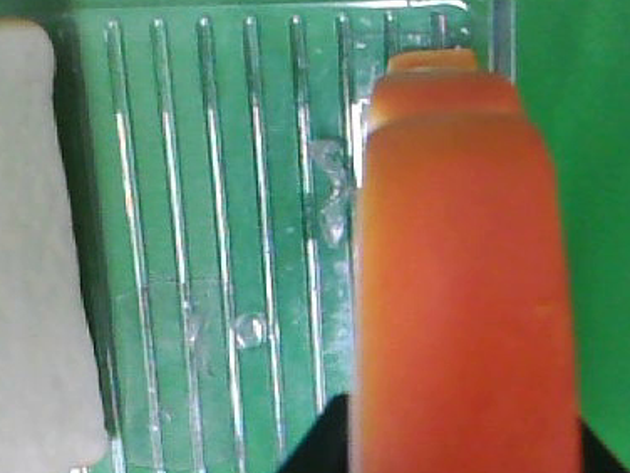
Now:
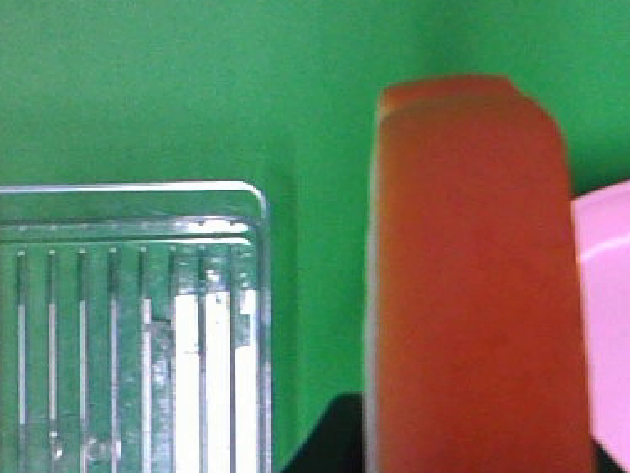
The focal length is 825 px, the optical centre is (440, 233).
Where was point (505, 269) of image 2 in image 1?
moved
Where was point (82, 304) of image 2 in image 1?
[212, 110]
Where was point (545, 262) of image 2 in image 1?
moved
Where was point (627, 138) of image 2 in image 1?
out of view
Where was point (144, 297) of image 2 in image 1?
[304, 101]
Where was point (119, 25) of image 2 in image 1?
out of view
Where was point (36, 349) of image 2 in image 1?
[150, 178]
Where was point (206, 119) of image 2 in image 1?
out of view
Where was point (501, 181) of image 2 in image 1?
moved
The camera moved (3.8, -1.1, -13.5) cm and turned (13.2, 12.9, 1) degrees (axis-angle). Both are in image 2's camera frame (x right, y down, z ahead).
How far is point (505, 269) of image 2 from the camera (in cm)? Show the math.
Same point in image 1: it moved, so can't triangulate
Depth by eye ≈ 7.5 cm
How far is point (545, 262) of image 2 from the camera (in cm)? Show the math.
Same point in image 1: it moved, so can't triangulate
Depth by eye ≈ 7.7 cm
